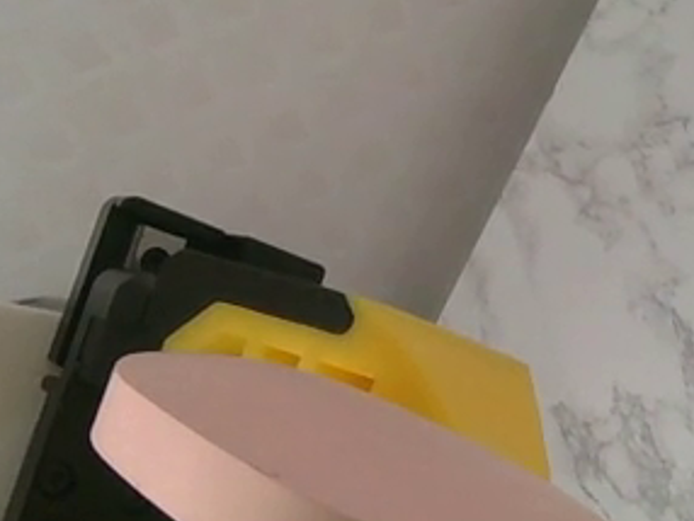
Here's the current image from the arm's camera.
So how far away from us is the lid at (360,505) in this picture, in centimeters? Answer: About 8 cm
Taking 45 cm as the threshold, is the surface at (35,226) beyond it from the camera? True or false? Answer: True
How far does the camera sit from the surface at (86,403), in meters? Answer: About 0.17 m
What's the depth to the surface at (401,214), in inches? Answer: About 30 in
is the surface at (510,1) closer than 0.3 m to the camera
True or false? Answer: False
